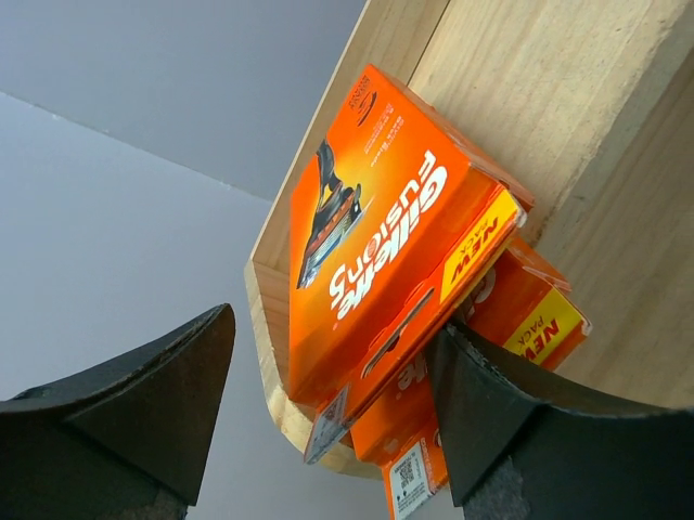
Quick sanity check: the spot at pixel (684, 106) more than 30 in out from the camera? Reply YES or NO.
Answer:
NO.
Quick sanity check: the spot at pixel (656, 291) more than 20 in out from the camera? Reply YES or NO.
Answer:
NO.
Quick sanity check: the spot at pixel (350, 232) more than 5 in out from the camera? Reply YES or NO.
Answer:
YES.
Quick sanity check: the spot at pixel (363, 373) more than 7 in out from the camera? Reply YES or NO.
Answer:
NO.
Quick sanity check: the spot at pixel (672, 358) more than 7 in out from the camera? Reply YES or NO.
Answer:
YES.
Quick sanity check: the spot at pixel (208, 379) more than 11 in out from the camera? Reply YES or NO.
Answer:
NO.
